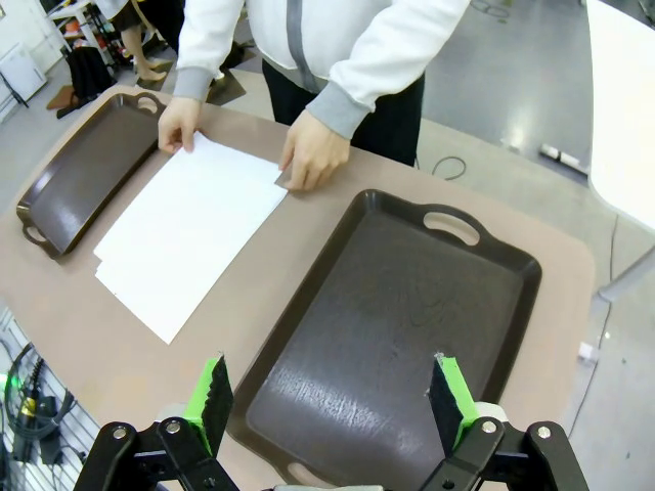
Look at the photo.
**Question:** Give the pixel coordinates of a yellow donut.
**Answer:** Not in this picture.

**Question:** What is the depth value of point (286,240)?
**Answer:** 54.2 cm.

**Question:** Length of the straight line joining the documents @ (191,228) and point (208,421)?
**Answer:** 50.2 cm.

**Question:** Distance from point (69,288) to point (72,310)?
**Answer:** 4.6 cm.

